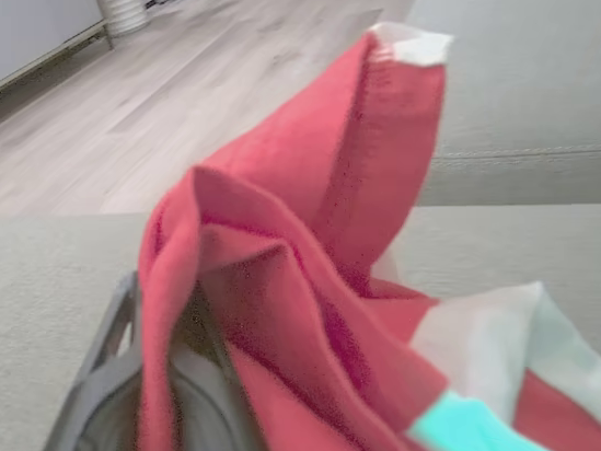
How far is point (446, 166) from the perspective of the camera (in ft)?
1.523

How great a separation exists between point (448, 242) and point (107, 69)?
250.5 centimetres

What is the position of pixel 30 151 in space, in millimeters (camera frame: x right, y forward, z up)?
(-926, 1734, 265)

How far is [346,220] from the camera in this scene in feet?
0.397

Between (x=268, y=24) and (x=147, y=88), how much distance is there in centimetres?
64.8

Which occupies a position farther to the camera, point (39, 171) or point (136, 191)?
point (39, 171)

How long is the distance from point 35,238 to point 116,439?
38.1 centimetres

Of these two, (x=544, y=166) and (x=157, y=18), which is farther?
(x=157, y=18)

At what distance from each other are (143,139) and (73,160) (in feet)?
0.761

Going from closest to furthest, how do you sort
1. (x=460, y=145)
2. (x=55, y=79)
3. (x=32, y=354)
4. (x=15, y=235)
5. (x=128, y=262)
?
(x=32, y=354) < (x=128, y=262) < (x=15, y=235) < (x=460, y=145) < (x=55, y=79)

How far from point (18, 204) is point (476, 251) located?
1.382 metres

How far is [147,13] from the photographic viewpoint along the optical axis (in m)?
3.467

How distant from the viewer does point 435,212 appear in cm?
33.6

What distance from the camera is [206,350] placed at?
0.082 meters

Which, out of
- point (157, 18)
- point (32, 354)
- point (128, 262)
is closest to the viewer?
point (32, 354)

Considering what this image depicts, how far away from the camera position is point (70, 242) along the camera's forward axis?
0.377 metres

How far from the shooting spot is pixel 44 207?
1324mm

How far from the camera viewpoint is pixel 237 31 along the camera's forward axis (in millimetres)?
2438

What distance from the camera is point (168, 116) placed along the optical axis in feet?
5.590

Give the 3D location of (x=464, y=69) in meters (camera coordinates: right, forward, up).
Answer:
(0.141, 0.542, 0.139)

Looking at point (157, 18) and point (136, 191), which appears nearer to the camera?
point (136, 191)

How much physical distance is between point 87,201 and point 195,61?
1.081 metres

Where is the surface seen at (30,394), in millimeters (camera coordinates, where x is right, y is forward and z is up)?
(-127, 235, -82)
